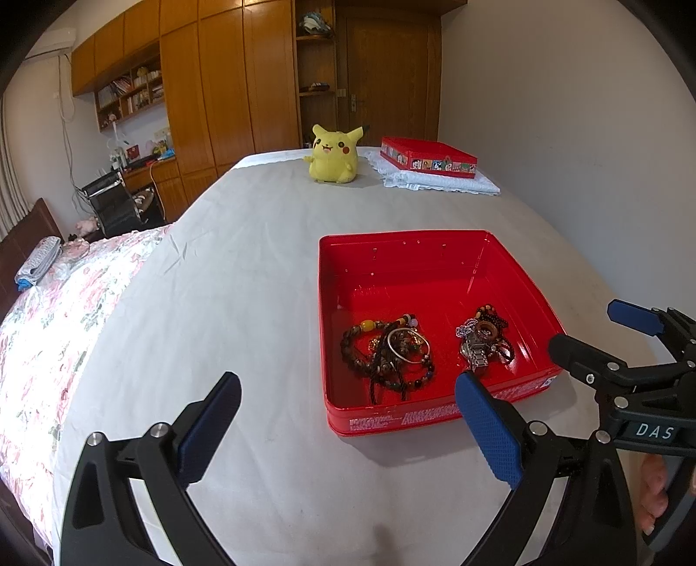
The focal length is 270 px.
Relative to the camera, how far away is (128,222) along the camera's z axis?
5.085ft

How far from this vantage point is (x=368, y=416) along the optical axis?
18.0 cm

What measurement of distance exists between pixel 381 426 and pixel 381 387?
55 millimetres

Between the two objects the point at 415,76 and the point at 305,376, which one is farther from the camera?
the point at 415,76

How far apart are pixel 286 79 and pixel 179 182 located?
4.104 ft

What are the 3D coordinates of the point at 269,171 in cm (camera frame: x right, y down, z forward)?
(-25.6, -40.8, 77.7)

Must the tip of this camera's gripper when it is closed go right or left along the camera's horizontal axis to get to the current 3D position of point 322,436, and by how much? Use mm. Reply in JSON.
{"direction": "left", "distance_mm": 23}

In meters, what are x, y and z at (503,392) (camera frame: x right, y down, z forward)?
(0.135, 0.083, 0.193)

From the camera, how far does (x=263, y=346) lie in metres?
0.288

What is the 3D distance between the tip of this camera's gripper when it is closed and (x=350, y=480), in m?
0.131

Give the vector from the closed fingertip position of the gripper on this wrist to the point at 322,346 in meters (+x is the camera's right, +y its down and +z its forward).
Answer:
(-0.020, 0.006, 0.081)

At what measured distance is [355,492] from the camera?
17.7 cm

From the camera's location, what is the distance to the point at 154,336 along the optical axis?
0.295 metres

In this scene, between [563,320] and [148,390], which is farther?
[563,320]

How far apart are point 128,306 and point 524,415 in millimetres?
578

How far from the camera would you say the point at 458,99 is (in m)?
1.661

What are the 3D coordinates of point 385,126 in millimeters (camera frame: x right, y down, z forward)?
(371, -1674, 2220)

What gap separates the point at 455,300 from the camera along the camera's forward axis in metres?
0.340

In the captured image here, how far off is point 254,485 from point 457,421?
0.195 meters

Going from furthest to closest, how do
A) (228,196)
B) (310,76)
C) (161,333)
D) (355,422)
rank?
(310,76)
(228,196)
(161,333)
(355,422)

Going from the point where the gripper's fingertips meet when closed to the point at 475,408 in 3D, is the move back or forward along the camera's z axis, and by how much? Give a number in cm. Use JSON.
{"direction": "back", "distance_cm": 4.8}

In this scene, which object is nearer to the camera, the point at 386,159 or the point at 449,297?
the point at 449,297

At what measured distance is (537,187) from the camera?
108.9 centimetres

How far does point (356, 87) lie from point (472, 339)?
260.0 cm

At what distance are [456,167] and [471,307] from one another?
53.7 centimetres

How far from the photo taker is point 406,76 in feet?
6.085

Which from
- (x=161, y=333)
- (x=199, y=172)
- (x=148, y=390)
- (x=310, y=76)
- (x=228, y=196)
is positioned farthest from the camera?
(x=199, y=172)
